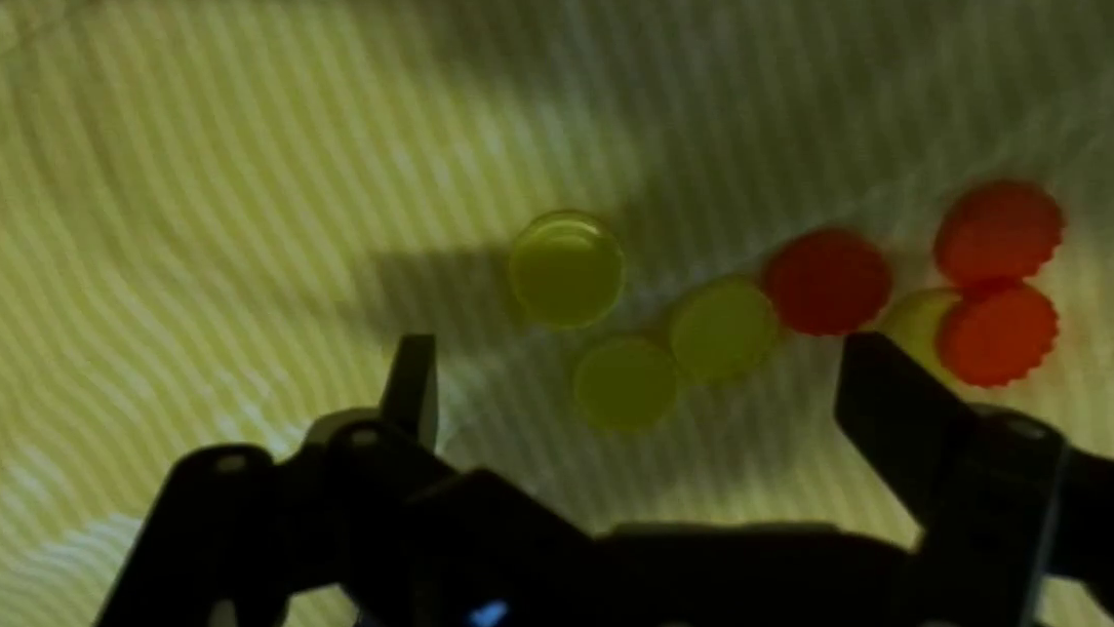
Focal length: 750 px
From this view, does the yellow circle appear narrower than 4.3 centimeters? Write 1 for yes and 0 for no. 1
I need the yellow circle at the red disc. Do I move it left or right in the picture? right
